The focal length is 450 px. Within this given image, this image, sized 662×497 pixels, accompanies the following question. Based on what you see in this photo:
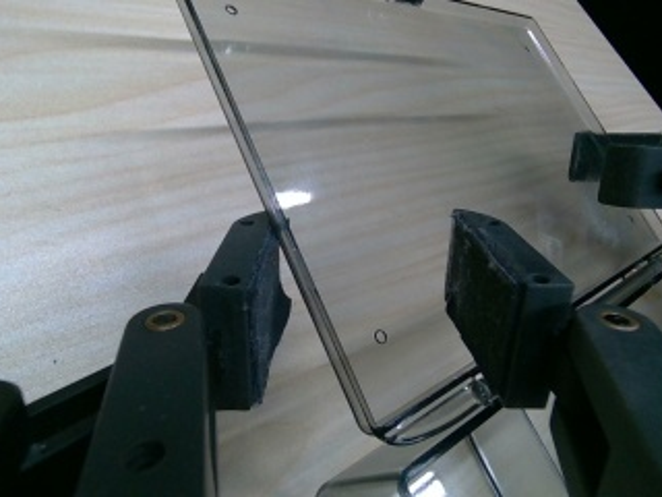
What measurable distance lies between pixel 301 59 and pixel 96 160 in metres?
0.103

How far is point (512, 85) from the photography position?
29.4cm

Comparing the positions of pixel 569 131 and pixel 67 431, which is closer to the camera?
pixel 67 431

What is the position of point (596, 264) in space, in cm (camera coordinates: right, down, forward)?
(14.4, 0.8, 23.9)

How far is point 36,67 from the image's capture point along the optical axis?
0.132 meters

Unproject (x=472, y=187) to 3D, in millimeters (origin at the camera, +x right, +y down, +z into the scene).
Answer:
(68, -29, 215)

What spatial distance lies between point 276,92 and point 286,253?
2.90 inches

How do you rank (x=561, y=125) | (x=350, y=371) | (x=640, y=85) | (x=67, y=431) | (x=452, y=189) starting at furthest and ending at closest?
(x=640, y=85), (x=561, y=125), (x=452, y=189), (x=350, y=371), (x=67, y=431)

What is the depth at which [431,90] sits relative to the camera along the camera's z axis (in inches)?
9.39

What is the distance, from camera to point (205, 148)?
14.9 centimetres

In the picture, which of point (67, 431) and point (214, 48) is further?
point (214, 48)

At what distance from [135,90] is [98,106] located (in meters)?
0.015

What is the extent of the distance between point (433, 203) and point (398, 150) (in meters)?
0.029

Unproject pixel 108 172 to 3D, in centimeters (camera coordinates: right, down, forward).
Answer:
(-6.3, -2.1, 12.8)

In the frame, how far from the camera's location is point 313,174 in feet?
0.548

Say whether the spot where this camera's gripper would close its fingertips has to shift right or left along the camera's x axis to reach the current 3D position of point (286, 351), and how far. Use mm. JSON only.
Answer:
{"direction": "left", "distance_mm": 24}

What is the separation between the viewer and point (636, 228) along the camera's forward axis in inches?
11.22

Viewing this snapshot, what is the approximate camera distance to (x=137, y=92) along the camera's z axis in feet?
0.478

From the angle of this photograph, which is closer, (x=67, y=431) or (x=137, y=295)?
(x=67, y=431)

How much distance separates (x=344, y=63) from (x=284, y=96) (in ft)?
0.156

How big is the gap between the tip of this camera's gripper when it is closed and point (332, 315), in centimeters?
3.8

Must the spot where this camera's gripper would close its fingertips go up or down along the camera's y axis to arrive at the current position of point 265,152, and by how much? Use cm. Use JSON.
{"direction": "up", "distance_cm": 3.6}

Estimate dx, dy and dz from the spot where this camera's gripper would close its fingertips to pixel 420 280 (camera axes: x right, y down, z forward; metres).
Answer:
(0.022, 0.010, 0.057)

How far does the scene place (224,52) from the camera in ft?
0.570

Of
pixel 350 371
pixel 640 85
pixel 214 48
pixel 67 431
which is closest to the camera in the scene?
pixel 67 431

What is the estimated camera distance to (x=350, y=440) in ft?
0.415

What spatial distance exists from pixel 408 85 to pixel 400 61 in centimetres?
1.7
